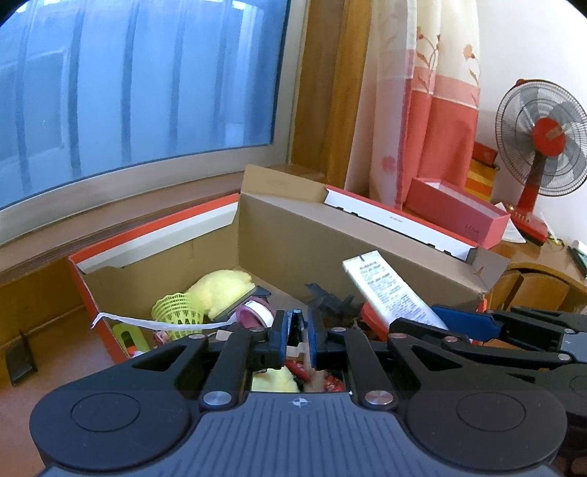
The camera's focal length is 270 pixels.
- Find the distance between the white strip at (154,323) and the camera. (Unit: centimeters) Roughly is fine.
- The camera is separated from the white strip at (154,323) by 19 cm.
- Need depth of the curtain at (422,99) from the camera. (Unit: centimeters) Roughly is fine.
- Measured from the camera, the curtain at (422,99) is 60 cm away.
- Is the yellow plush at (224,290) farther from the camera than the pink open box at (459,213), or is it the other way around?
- When the yellow plush at (224,290) and the pink open box at (459,213) are compared by camera distance, the farther is the pink open box.
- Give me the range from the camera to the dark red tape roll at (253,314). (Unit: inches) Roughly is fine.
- Along the camera's viewing axis, the dark red tape roll at (253,314) is 9 in out.
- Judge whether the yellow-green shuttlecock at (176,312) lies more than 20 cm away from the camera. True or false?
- True.
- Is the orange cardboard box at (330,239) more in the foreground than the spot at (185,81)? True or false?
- True.
